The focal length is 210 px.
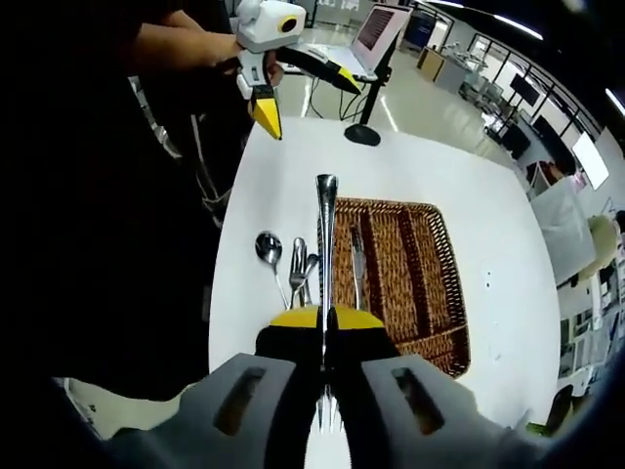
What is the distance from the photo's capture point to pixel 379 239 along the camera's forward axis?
15.05 inches

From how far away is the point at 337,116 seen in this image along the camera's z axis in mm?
2035

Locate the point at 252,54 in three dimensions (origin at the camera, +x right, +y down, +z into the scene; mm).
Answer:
(-89, -202, 184)

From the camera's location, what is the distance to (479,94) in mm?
3388

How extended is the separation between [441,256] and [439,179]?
26.0cm

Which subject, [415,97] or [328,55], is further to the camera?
[415,97]

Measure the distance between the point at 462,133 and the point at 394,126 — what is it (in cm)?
146.3

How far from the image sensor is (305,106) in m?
2.066

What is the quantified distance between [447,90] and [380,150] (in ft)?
16.613

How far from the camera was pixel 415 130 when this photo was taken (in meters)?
2.211

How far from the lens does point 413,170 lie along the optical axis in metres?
0.514

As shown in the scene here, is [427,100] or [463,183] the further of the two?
[427,100]

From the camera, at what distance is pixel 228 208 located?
0.372 m

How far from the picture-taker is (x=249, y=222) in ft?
1.196

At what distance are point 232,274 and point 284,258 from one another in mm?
94

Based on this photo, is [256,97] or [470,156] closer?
[256,97]

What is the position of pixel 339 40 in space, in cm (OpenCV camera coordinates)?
(6.7, -79.1, 66.6)

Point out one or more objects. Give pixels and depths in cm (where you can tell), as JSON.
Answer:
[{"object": "white desk", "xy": [507, 234]}, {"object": "slim steel spoon", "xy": [325, 243]}, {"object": "brown wicker cutlery tray", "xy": [421, 283], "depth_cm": 31.8}]
